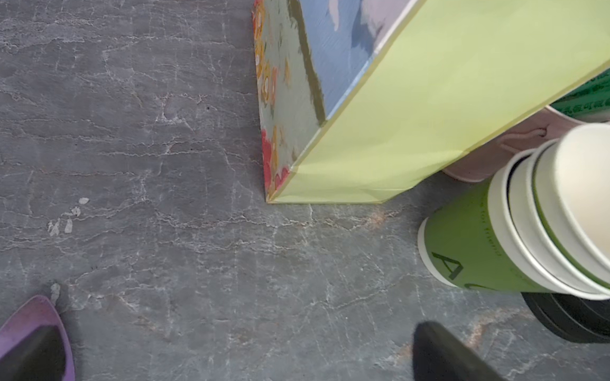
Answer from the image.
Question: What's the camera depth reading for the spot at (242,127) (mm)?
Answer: 332 mm

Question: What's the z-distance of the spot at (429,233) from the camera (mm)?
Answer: 335 mm

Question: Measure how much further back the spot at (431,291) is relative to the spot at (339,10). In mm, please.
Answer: 177 mm

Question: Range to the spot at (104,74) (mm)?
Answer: 300 mm

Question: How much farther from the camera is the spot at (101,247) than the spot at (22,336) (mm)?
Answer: 43 mm

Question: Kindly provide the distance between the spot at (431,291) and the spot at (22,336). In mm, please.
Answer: 317 mm

